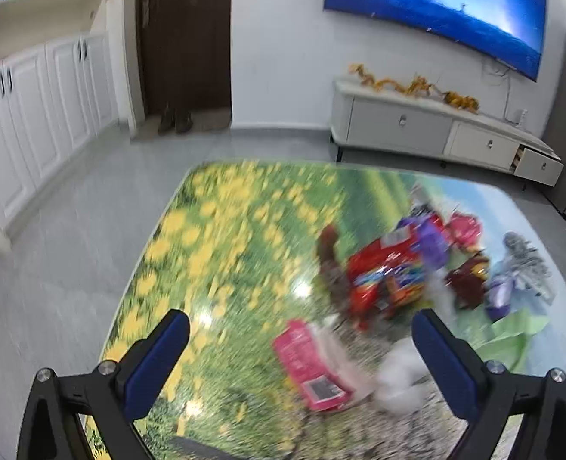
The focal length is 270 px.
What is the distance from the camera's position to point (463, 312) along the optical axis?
8.18 inches

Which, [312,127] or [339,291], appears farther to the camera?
[312,127]

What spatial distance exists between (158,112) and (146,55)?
1.850ft

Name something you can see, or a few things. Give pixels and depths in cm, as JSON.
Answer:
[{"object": "green paper", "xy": [508, 337], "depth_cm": 13.7}, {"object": "crumpled white tissue", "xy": [400, 378], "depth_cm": 14.9}, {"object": "purple wrapper", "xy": [428, 236], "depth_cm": 18.9}, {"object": "table", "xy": [202, 244], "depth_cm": 27.6}, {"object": "pink box", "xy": [310, 363], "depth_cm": 16.5}, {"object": "red snack bag", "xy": [385, 270], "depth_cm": 19.3}]

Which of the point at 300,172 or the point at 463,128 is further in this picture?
the point at 463,128

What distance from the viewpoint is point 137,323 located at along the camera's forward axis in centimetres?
20.3

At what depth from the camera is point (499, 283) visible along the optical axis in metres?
0.198

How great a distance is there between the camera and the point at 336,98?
126.9cm

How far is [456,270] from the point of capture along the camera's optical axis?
19.8cm

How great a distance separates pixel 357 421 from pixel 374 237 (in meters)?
0.196

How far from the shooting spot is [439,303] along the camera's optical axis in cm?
19.5

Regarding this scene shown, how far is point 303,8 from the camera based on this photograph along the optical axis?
103.5cm

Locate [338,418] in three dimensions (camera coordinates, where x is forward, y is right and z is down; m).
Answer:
(0.149, 0.037, 0.134)

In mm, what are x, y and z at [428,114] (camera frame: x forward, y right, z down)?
(1117, 740, -600)

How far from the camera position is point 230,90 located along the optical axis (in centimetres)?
139.9

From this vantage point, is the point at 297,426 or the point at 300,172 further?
the point at 300,172

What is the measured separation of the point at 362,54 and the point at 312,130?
1.874 feet

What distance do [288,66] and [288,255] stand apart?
1.385 meters
